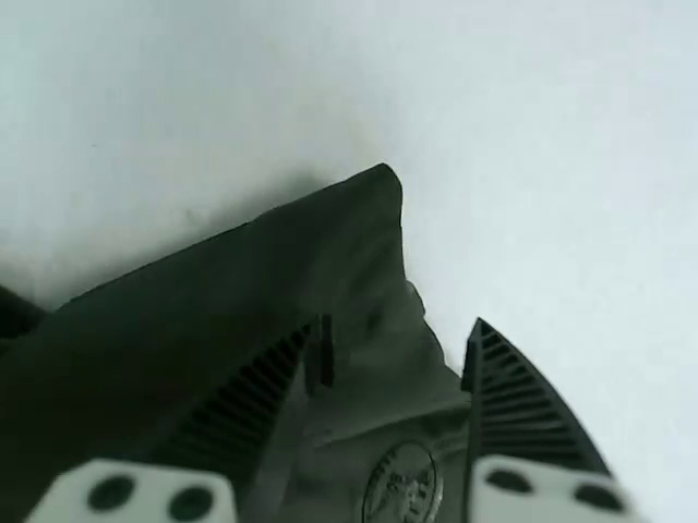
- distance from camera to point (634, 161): 6.9 inches
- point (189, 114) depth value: 6.7 inches
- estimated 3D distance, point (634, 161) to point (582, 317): 2.3 inches
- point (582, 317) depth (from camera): 7.0 inches
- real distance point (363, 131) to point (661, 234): 4.4 inches
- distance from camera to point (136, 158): 6.6 inches
